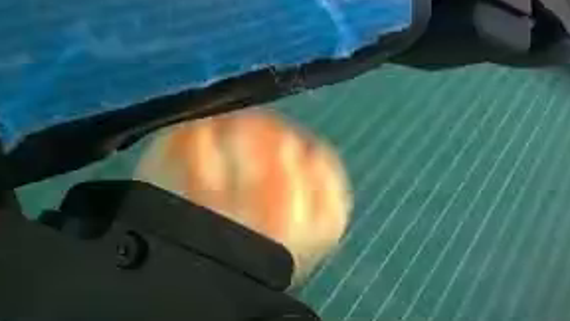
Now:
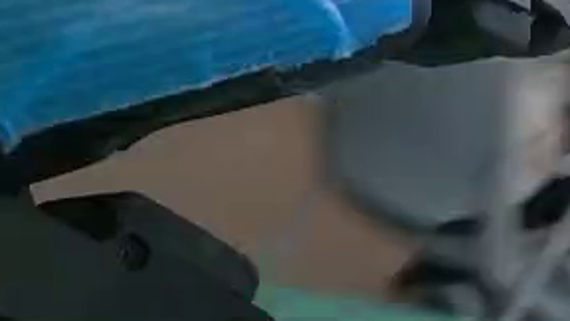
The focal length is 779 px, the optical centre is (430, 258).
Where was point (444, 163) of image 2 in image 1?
out of view
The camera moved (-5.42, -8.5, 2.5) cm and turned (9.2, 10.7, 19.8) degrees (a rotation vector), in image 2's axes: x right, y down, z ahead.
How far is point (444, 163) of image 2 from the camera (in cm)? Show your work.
Same point in image 1: out of view, so can't triangulate
Depth by eye ≈ 99.0 cm
